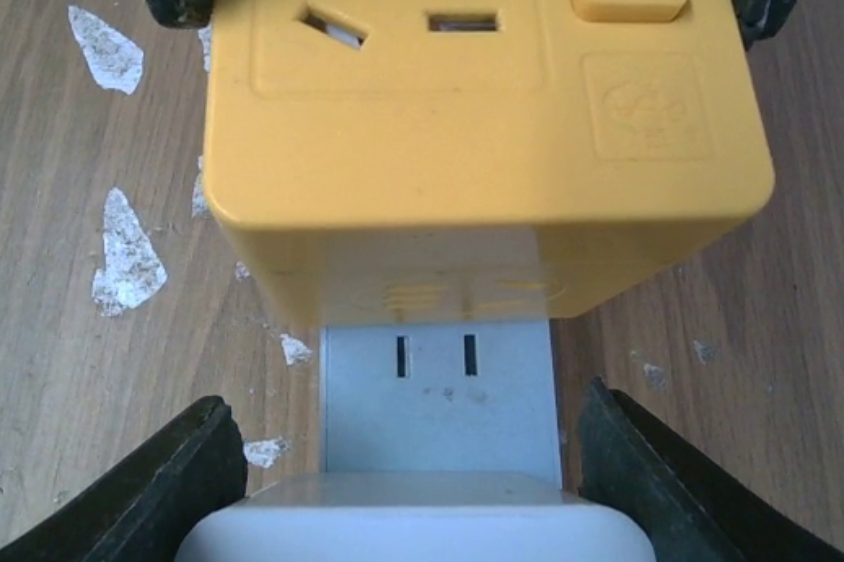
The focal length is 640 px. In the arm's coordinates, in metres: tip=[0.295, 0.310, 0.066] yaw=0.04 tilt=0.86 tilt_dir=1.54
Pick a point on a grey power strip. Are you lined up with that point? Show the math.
Grey power strip: pixel (417, 396)
Spot straight below the gripper: (403, 439)
Gap right in the image ≈ 0.002 m
Gap up in the image ≈ 0.007 m
Image right, in the arm's axes = (cos(yaw), sin(yaw)) = (cos(0.04), sin(0.04)) = (0.999, 0.040)
Image up, in the arm's axes = (-sin(yaw), cos(yaw)) = (-0.040, 0.999)
Move = gap right × image right + gap up × image up = 0.002 × (0.999, 0.040) + 0.007 × (-0.040, 0.999) = (0.002, 0.007) m
Goal = tip + move = (0.295, 0.310) + (0.002, 0.007) = (0.297, 0.317) m
Length of the move = √(0.002² + 0.007²) = 0.007 m
Lined up (within 0.02 m)? 0.007 < 0.02, so yes
